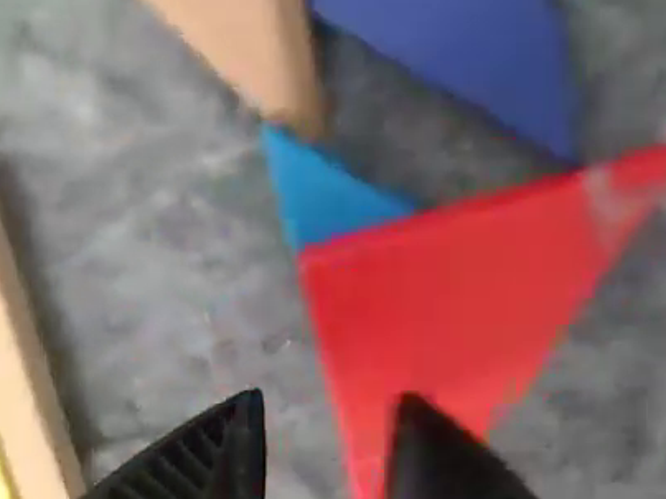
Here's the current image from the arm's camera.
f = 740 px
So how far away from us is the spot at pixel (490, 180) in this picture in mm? 136 millimetres.
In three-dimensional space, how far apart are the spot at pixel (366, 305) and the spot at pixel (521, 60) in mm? 49 millimetres.
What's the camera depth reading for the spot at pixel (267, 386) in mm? 146 millimetres.
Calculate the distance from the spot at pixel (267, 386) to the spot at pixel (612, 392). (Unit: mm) 67 millimetres.
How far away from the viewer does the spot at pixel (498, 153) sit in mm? 135 millimetres.
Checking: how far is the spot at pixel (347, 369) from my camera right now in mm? 134 millimetres.
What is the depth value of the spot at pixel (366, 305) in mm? 129 millimetres.
